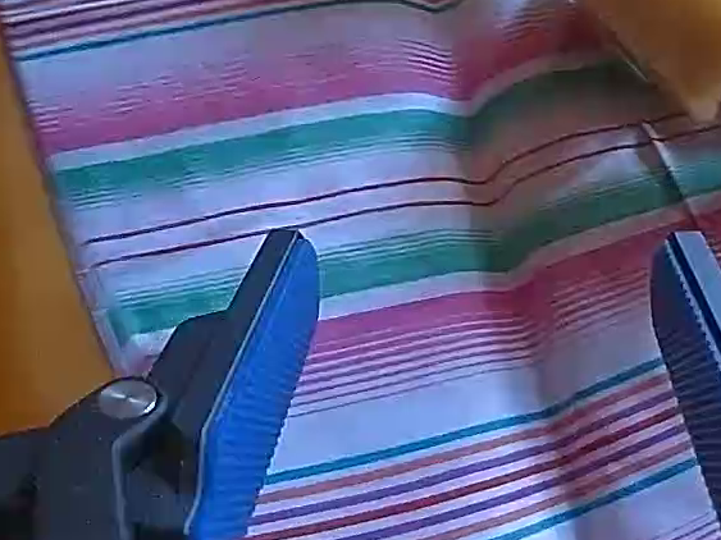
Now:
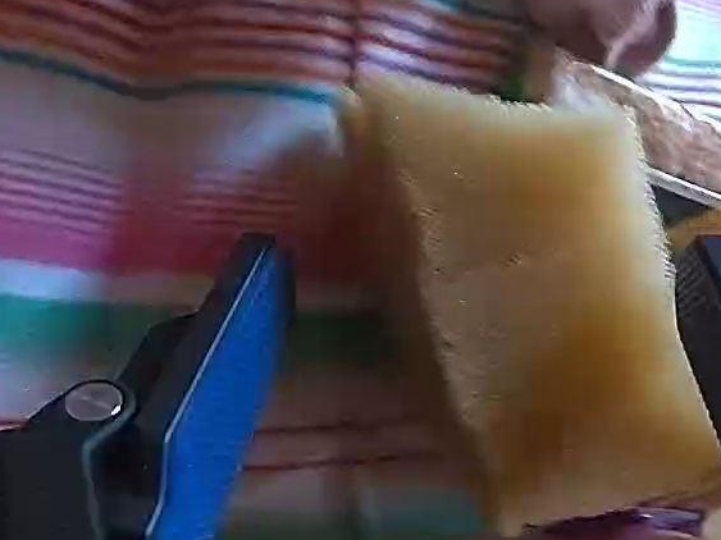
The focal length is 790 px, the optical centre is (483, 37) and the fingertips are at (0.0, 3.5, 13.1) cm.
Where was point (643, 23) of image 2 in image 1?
out of view
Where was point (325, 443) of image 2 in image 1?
[629, 134]
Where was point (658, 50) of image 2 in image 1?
out of view
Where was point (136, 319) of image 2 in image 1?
[484, 107]
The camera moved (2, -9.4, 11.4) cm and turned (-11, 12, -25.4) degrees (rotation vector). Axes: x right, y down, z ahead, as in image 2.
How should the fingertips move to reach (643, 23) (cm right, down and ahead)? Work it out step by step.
Same point in image 1: out of view, so can't triangulate
Estimated depth ≈ 20.4 cm
Right of the camera = (x − centre x) × depth / focal length = (643 − 483) × 20.4 / 790 = 4.1 cm
Down from the camera = (y − centre y) × depth / focal length = (23 − 37) × 20.4 / 790 = -0.4 cm
From the fingertips = (right, down, depth) − fingertips = (4.1, -0.4, 20.4) − (0.0, 3.5, 13.1) = (4.1, -3.9, 7.3) cm
Between the fingers? no
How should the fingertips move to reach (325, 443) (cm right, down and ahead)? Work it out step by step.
Same point in image 1: (629, 134)
Lens distortion: too large to triangulate
Estimated depth ≈ 14.5 cm
Right of the camera ≈ -3.2 cm
Down from the camera ≈ 8.4 cm
From the fingertips = (right, down, depth) − fingertips = (-3.2, 8.4, 14.5) − (0.0, 3.5, 13.1) = (-3.2, 4.9, 1.4) cm
Between the fingers? no
